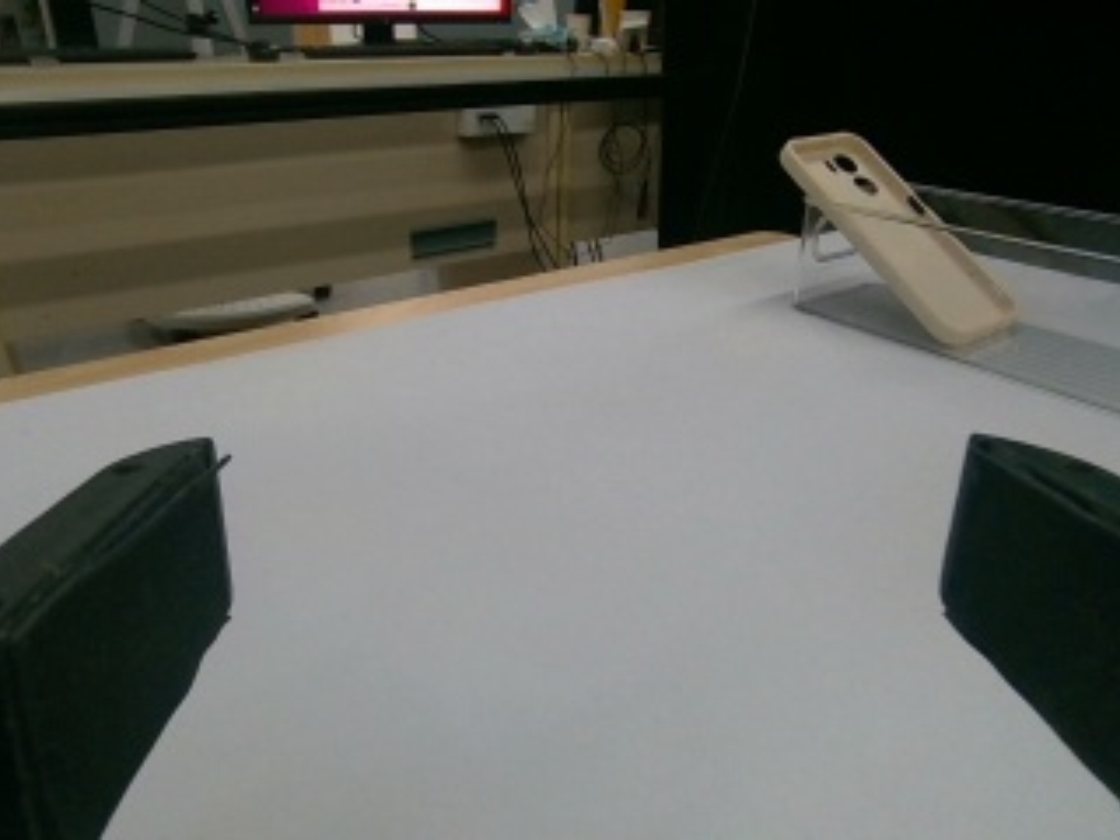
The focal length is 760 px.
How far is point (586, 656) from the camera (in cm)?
22.7
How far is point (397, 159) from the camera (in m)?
1.529
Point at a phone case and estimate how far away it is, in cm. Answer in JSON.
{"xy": [960, 306], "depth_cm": 43.6}
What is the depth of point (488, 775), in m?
0.191
